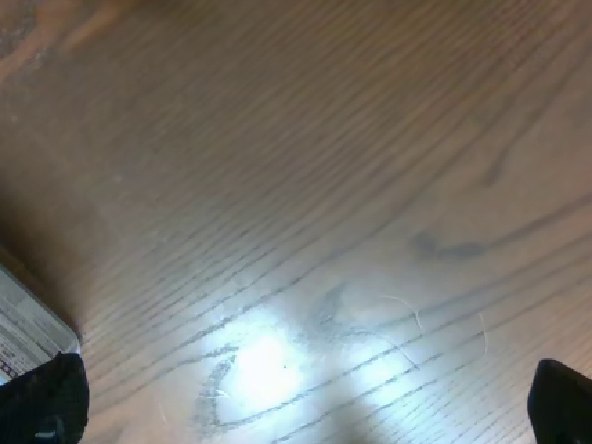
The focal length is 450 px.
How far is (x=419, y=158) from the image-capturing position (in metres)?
0.242

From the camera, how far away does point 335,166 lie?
240 mm

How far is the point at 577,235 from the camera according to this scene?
260 mm

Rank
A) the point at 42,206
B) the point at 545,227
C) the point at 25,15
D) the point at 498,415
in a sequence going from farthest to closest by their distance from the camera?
the point at 498,415 → the point at 545,227 → the point at 42,206 → the point at 25,15

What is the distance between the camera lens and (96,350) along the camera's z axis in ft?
0.845

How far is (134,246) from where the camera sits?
9.60 inches

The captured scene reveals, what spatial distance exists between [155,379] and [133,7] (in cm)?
20.1

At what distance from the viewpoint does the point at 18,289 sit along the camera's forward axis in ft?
0.787

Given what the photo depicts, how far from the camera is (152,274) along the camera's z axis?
0.248 meters

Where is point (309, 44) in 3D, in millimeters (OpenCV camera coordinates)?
(7, -88, 224)

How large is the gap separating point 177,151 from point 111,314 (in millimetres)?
100

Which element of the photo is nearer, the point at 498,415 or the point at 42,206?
the point at 42,206

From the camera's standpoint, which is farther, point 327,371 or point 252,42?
point 327,371

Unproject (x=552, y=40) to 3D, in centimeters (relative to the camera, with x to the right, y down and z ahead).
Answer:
(13.5, -9.5, 23.1)

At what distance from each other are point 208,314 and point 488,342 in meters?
0.172

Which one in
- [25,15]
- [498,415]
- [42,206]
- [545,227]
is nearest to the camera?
[25,15]

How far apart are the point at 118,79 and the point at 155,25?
32mm

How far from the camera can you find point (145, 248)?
0.801ft

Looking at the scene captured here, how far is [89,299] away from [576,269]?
0.285 m

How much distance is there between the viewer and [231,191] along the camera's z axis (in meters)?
0.240

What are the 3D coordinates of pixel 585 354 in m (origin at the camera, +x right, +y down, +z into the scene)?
(0.187, 0.086, 0.282)

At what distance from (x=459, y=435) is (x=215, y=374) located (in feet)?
0.547

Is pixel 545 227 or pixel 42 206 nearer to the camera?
pixel 42 206
